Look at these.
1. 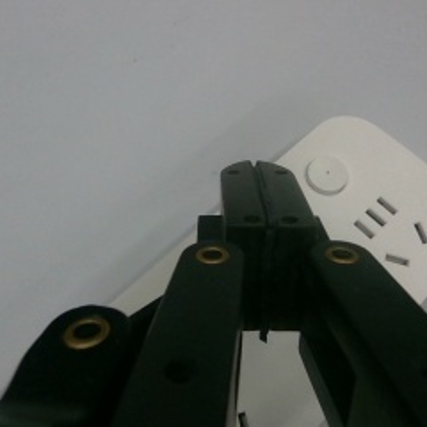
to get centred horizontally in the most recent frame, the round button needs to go left.
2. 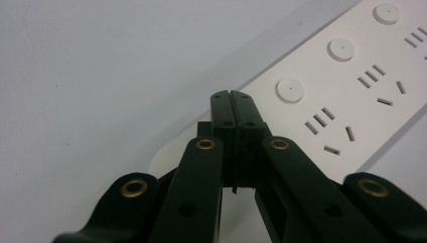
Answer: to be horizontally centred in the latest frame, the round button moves left.
